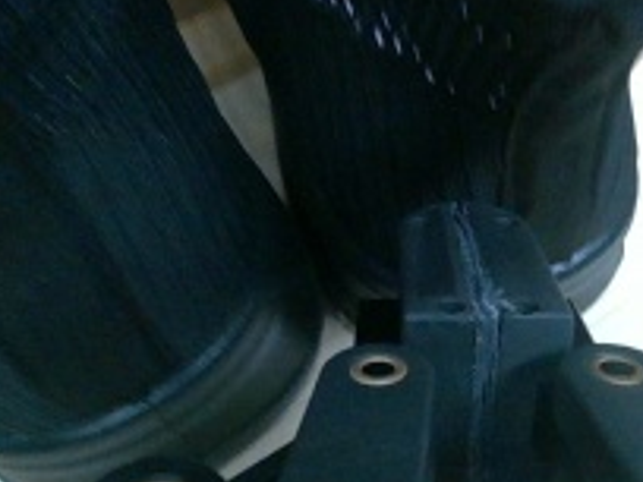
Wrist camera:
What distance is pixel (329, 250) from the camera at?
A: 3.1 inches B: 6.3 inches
B

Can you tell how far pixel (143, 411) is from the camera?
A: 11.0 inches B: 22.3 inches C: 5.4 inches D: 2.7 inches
C

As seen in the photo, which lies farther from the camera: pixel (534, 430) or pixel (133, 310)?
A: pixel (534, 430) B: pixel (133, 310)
B

